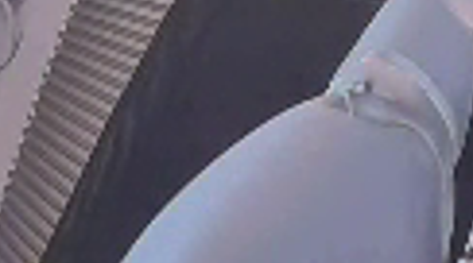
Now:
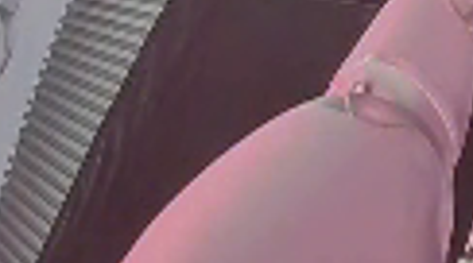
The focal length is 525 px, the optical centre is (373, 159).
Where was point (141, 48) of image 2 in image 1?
[152, 38]
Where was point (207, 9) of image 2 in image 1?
[218, 2]
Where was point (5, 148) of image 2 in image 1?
[14, 135]
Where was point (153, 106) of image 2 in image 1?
[163, 96]
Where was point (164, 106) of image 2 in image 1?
[175, 97]
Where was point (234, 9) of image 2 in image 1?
[246, 2]
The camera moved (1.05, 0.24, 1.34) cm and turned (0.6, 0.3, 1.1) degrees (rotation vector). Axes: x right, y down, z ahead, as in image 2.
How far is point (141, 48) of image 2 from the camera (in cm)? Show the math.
In image 1: (152, 38)
Lens distortion: too large to triangulate
Depth by eye: about 114.1 cm
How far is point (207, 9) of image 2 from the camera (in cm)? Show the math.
In image 1: (218, 2)
Lens distortion: too large to triangulate
Depth by eye: about 105.8 cm
